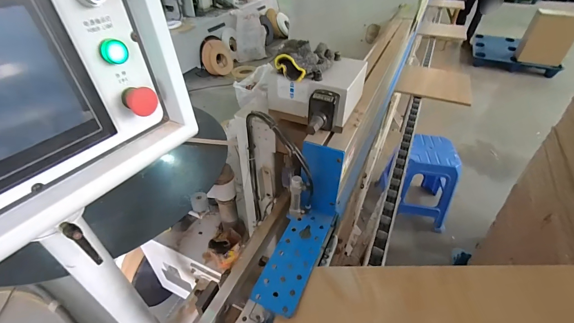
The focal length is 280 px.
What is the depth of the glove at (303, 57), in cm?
55.2
